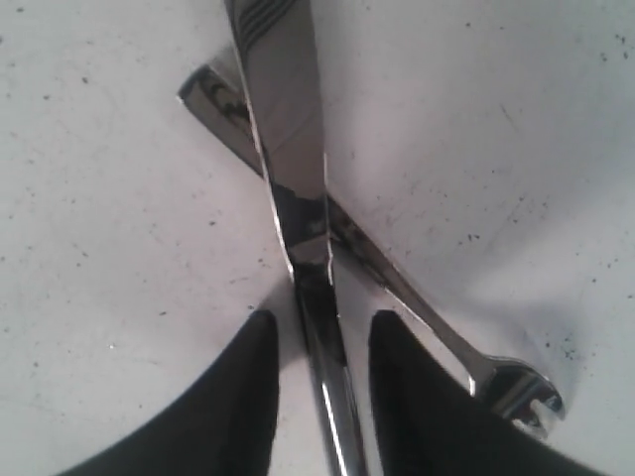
Between the point at column 44, row 26 and the point at column 349, row 239, the greater distance from the camera belongs to the point at column 349, row 239.
Comparing the point at column 516, row 383 and the point at column 248, row 224, the more distant object is the point at column 516, row 383.
The point at column 428, row 316 sits 0.124 metres from the camera.
Measured from the camera, the point at column 102, row 144 is 0.090 metres away.
The actual distance between the point at column 516, row 383 and the point at column 44, row 26 is close to 0.139 metres.
Measured from the camera, the point at column 216, row 321 is 0.108 metres away.
